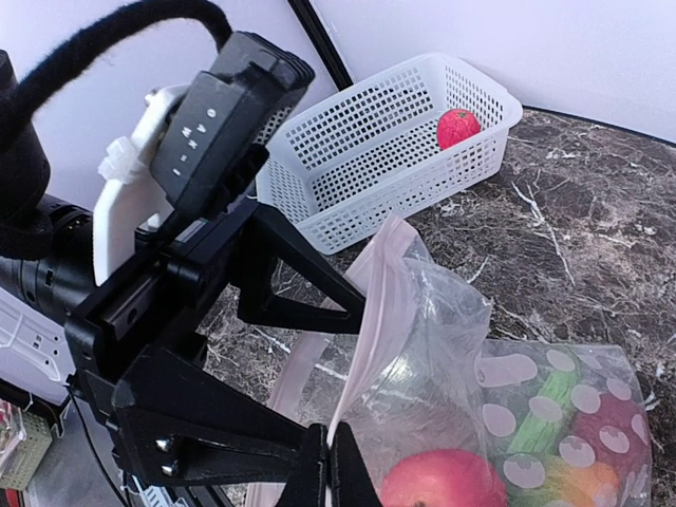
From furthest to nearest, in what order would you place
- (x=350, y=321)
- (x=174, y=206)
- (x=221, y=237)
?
(x=350, y=321) > (x=221, y=237) > (x=174, y=206)

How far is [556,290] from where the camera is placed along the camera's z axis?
1.080 feet

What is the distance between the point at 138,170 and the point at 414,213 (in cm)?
42.1

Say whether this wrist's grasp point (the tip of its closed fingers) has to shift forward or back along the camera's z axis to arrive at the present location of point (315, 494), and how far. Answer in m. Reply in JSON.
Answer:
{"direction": "back", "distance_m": 0.032}

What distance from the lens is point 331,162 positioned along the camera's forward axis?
61.2 cm

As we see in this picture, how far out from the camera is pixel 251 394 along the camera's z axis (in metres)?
0.425

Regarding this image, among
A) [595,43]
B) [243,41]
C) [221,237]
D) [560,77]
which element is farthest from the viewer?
[560,77]

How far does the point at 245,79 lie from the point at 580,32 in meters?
0.527

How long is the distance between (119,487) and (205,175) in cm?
58.0

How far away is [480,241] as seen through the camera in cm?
40.9

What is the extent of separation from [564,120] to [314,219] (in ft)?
1.359

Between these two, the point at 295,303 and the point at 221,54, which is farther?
the point at 295,303

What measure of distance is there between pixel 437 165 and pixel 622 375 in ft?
0.957

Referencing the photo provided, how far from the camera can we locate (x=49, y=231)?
0.118 meters

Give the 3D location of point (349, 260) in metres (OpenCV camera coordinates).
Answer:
(0.028, 0.008, 0.484)

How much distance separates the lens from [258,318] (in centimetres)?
19.1

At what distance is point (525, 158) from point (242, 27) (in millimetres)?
577

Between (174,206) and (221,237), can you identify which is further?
(221,237)

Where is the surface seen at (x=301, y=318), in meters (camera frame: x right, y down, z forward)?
(-0.014, 0.033, 0.184)

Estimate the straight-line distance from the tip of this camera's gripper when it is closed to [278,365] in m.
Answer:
0.357

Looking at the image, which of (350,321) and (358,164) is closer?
(350,321)

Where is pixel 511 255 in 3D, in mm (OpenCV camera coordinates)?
(210, 1, 378)

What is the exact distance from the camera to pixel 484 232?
0.411 m

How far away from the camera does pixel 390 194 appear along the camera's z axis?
41.4 centimetres

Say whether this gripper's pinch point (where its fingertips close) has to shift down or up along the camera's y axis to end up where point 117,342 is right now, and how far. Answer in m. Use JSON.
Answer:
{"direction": "up", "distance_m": 0.023}

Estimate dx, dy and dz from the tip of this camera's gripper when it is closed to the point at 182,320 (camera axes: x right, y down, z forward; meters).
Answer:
(-0.059, -0.026, 0.042)

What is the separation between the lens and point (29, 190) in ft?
0.348
